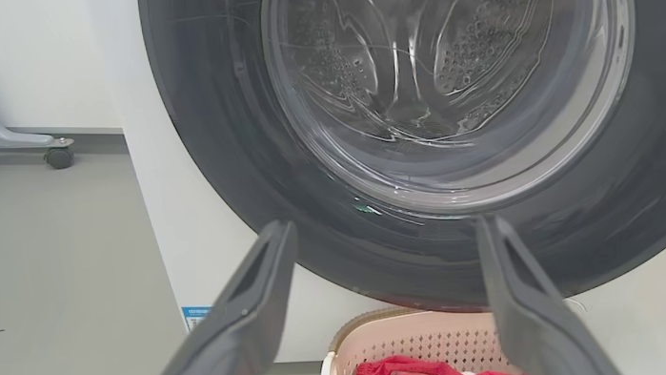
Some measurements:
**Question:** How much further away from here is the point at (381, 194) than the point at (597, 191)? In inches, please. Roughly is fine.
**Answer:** 3 in

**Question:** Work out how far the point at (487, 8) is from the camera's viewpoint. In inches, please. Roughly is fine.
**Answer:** 16 in

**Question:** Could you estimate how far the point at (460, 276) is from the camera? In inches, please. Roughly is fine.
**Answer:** 16 in

